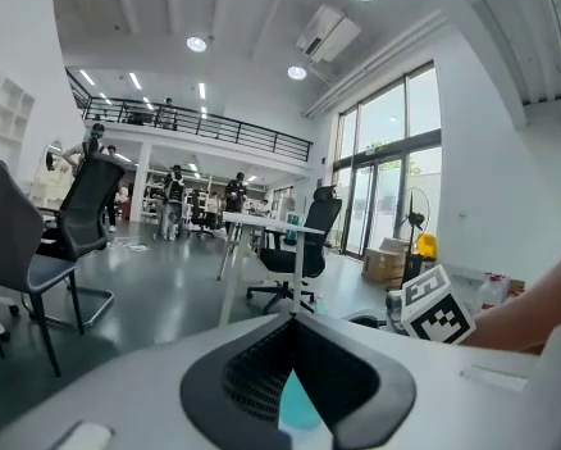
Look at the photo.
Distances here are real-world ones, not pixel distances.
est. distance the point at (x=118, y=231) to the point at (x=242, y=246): 3.56 m
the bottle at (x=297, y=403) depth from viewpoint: 0.22 m
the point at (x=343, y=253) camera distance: 4.84 m
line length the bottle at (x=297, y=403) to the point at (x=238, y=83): 7.03 m
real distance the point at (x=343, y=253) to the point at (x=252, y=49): 6.33 m
